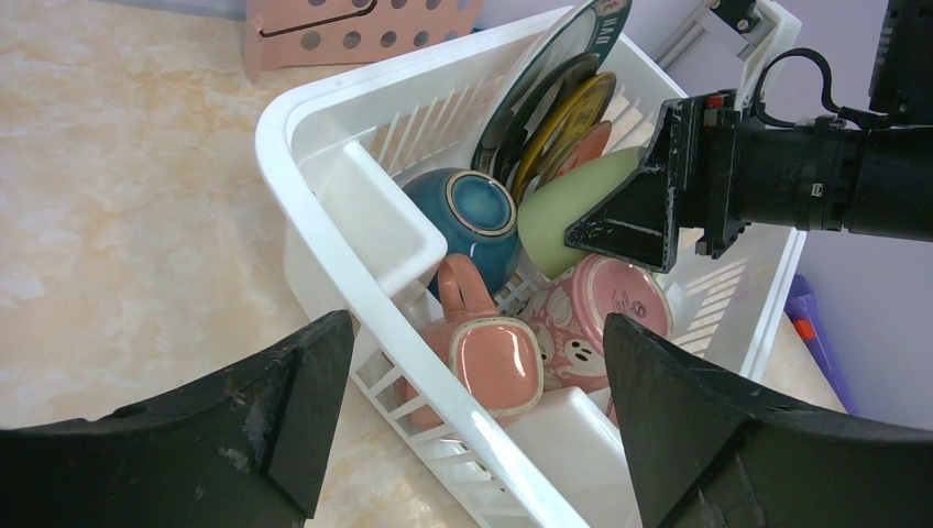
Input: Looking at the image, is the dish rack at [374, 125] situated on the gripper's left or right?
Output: left
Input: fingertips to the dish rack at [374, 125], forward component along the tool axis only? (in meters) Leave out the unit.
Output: 0.188
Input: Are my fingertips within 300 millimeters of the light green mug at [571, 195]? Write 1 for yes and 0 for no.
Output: 1
